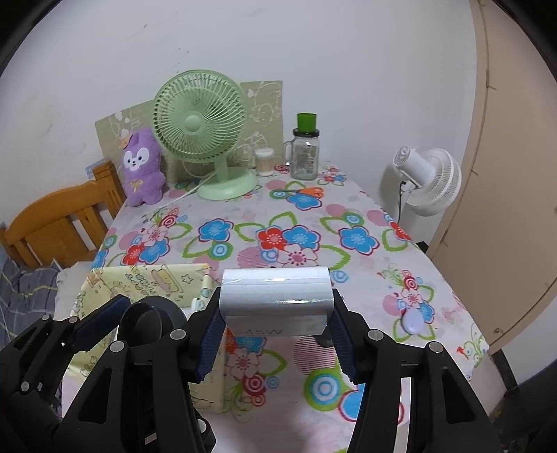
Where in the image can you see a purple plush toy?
(142, 171)

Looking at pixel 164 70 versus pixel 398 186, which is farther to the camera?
pixel 398 186

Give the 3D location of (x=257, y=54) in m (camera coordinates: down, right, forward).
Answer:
(-0.518, -0.055, 0.437)

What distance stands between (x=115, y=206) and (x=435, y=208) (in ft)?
3.627

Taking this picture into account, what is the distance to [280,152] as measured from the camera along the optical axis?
0.661 metres

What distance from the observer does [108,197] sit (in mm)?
529

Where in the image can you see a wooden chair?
(63,219)

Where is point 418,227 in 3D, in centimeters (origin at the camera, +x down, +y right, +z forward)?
(-7.5, 88.2, 112.4)

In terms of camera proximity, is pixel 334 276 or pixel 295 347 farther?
pixel 334 276

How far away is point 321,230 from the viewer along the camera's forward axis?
1.380ft

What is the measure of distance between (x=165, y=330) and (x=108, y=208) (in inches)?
27.08

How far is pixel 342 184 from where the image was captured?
570mm

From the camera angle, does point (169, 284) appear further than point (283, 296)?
Yes

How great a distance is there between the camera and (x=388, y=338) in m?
0.070

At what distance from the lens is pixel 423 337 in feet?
0.768

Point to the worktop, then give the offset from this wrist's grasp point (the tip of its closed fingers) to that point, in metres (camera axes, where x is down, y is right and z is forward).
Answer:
(366, 208), offset (-0.108, 0.212, 0.349)

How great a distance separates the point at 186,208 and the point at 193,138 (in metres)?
0.189

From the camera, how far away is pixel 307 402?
194 mm

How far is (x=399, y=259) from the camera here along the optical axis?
35.2 cm

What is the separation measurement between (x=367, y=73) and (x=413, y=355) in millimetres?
796
